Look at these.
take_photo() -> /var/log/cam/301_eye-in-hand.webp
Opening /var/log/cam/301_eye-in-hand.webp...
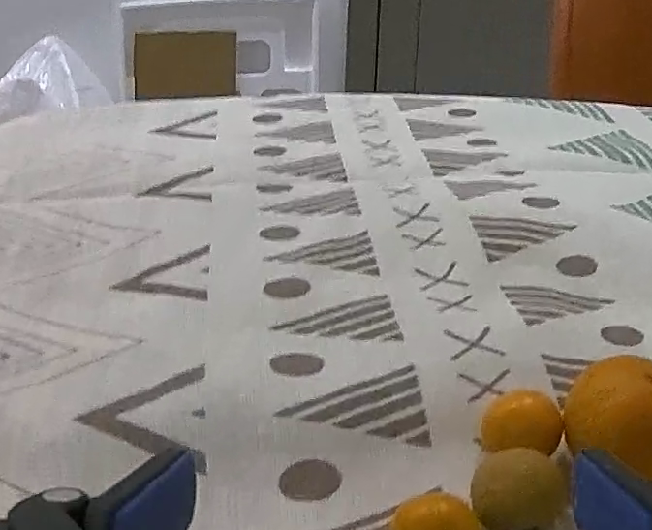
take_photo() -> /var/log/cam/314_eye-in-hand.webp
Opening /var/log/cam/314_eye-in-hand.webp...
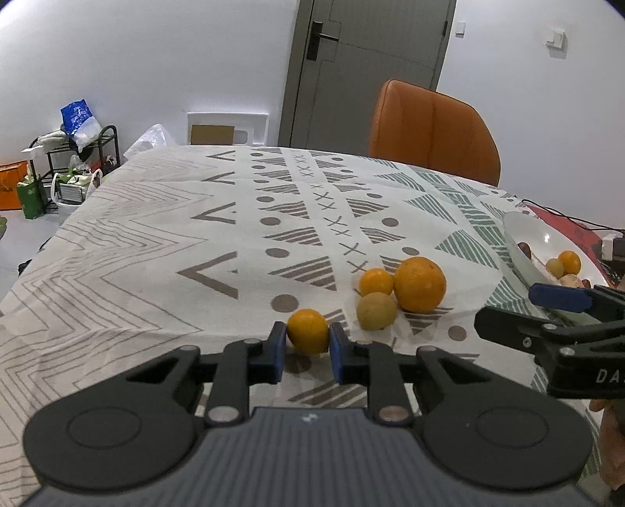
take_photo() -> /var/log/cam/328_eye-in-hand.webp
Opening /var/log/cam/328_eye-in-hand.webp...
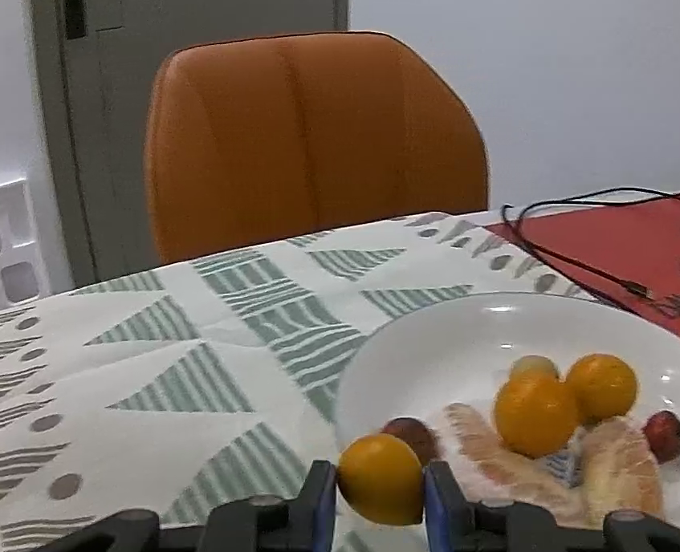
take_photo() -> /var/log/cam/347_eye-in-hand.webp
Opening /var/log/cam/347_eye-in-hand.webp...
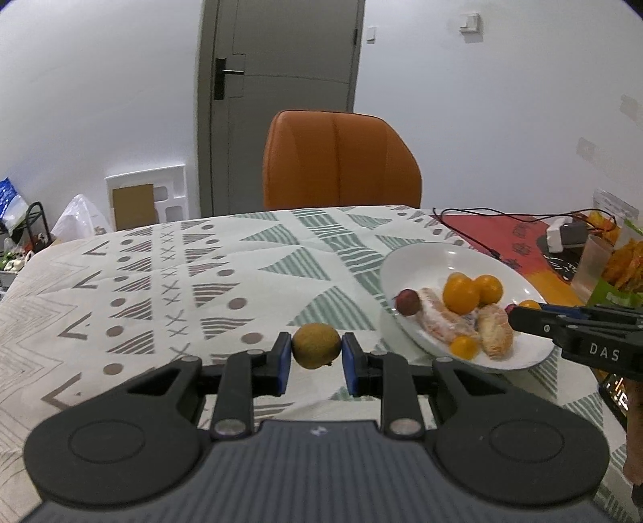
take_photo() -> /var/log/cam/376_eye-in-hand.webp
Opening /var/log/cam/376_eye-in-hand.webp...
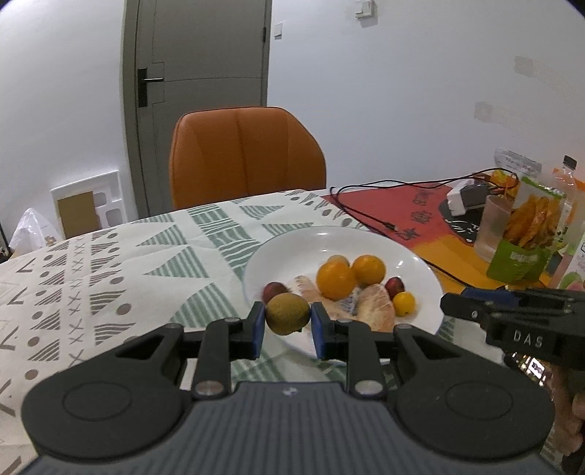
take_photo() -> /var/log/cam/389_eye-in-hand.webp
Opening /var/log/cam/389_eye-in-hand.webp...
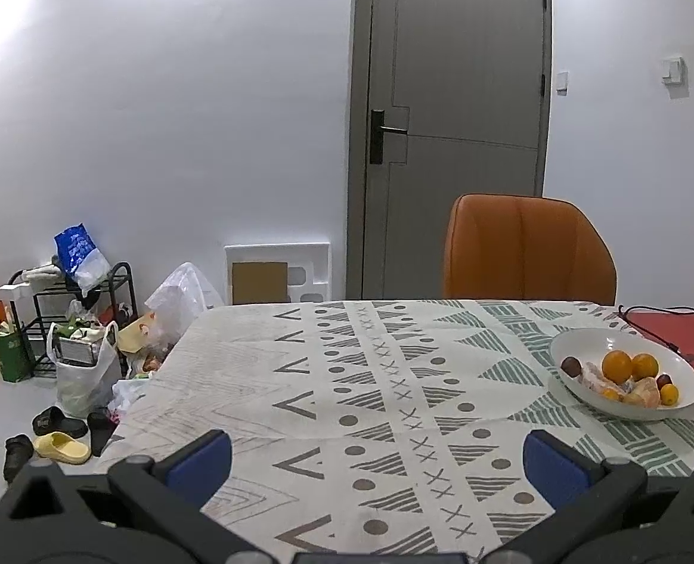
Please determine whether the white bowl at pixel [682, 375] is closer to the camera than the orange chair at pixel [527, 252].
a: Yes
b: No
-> a
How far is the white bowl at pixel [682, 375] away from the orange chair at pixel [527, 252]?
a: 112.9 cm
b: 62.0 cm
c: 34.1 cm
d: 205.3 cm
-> b
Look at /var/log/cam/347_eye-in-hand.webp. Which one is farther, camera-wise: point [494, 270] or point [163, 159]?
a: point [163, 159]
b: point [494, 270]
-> a
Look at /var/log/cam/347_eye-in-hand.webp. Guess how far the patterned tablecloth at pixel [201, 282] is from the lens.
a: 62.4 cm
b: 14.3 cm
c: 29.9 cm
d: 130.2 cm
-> c
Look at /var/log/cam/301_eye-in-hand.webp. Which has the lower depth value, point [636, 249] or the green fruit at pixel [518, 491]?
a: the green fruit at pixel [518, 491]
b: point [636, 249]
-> a
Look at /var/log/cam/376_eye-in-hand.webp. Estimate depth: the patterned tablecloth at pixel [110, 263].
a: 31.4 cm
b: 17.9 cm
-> a
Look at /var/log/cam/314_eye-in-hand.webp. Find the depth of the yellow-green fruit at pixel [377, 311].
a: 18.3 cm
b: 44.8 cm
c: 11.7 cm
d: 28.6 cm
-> a
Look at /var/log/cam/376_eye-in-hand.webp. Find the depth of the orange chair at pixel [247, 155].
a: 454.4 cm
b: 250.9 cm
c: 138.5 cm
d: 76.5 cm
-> d
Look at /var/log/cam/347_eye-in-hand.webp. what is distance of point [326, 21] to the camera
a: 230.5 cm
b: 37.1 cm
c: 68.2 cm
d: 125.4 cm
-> d
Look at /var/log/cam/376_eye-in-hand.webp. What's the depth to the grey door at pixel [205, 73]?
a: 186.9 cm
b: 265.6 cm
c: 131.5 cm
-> c
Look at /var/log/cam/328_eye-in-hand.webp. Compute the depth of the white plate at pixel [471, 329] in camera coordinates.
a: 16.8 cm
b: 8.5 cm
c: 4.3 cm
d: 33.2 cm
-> d
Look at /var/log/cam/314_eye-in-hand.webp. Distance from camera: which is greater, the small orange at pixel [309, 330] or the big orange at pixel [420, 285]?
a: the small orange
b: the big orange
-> b
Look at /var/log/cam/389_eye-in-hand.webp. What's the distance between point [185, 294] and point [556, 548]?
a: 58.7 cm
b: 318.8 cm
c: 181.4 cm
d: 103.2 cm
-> c
